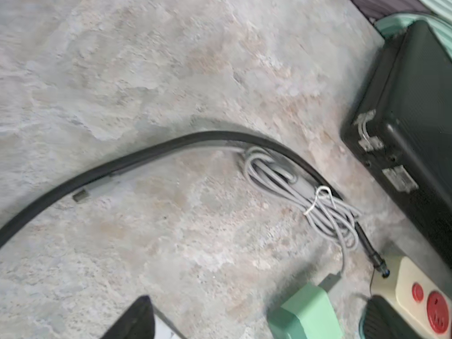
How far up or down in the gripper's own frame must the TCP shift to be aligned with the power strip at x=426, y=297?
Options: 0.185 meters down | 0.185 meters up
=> 0.185 meters down
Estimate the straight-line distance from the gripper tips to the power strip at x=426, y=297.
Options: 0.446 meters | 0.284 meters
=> 0.284 meters
